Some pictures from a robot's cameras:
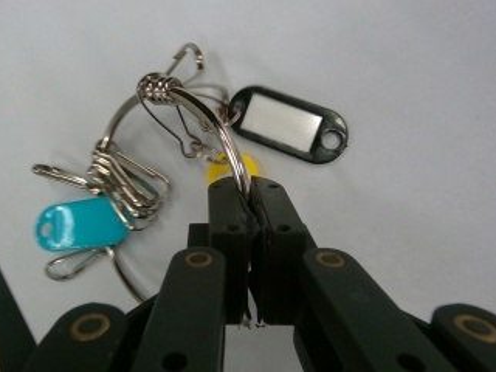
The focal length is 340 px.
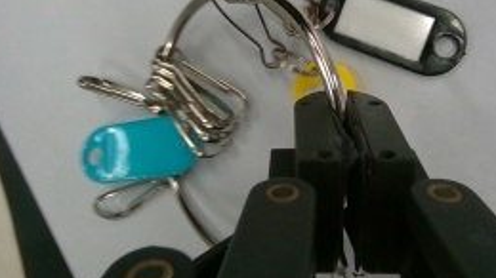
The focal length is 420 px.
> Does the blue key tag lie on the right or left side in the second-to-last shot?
Left
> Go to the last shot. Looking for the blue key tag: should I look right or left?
Left
